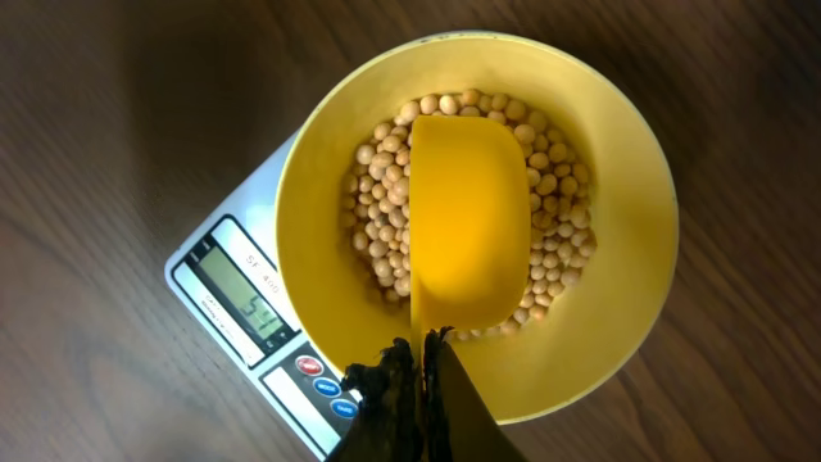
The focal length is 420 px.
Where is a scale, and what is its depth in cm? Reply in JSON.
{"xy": [223, 280], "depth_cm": 21.0}
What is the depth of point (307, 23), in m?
0.20
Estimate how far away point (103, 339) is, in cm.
24.9
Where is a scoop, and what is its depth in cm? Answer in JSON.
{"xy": [468, 179], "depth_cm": 10.5}
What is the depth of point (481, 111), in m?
0.15
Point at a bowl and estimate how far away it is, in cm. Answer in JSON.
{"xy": [536, 367], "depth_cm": 14.3}
